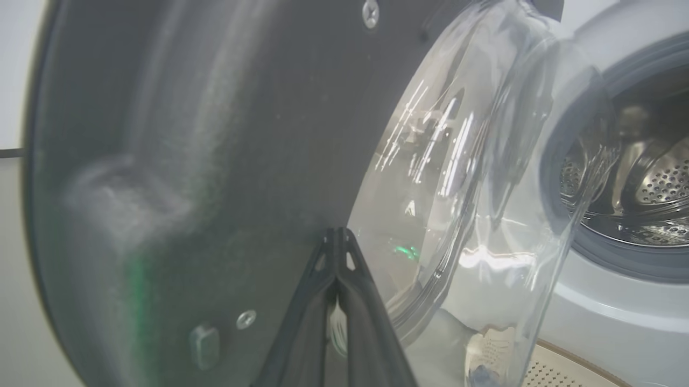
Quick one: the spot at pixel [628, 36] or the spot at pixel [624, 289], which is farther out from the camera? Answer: the spot at pixel [624, 289]
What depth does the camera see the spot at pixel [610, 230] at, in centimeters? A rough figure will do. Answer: 36 centimetres
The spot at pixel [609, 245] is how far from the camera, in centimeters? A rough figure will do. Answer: 37 centimetres
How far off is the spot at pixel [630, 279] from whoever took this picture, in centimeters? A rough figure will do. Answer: 37 centimetres
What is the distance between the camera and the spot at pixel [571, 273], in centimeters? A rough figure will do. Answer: 41 centimetres
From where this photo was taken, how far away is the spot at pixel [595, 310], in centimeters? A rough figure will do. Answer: 40 centimetres
